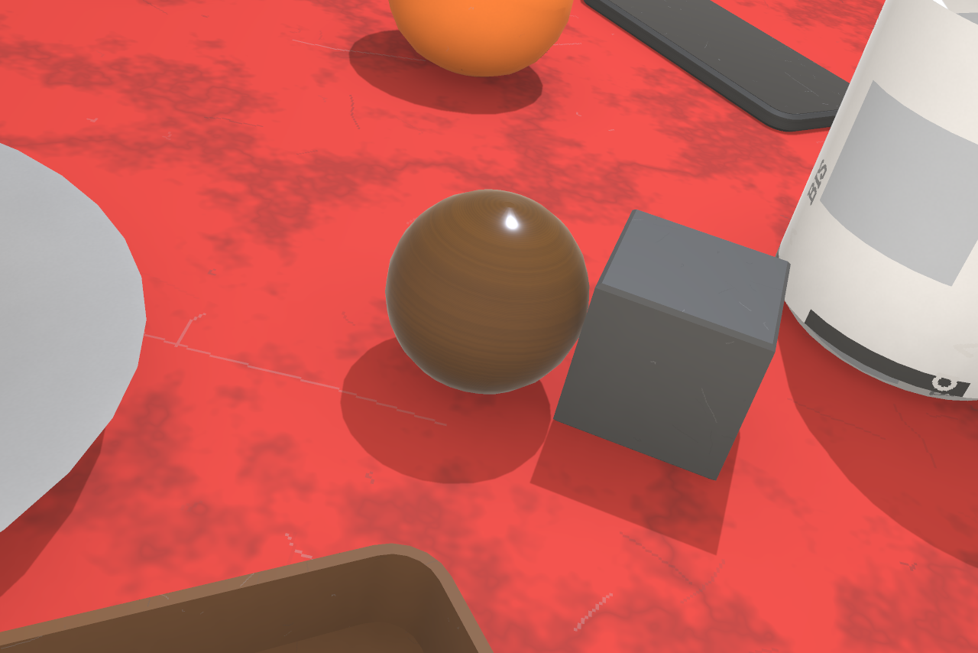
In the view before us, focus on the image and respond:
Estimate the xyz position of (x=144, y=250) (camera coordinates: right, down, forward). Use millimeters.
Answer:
(-94, -21, 290)

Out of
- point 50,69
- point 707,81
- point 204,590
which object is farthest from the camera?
point 707,81

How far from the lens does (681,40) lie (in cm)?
49.5

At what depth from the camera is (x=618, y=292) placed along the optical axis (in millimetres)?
242

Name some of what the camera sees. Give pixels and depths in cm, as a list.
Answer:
- cube (675, 343): 24.4 cm

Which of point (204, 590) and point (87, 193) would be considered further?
point (87, 193)

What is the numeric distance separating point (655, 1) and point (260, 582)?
0.429 m

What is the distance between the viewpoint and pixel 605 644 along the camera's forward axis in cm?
21.4

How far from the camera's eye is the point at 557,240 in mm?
247

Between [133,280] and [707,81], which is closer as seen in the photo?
[133,280]

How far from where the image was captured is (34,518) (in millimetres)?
210

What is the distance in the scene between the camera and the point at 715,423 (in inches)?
9.89

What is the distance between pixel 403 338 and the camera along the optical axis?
25.2cm

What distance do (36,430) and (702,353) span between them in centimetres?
14.3

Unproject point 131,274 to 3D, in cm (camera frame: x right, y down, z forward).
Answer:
(-8.5, -1.2, 25.1)

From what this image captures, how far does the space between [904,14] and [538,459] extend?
15.1 cm

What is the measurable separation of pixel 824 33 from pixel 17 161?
0.445 m

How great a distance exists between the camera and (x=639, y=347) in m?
0.247
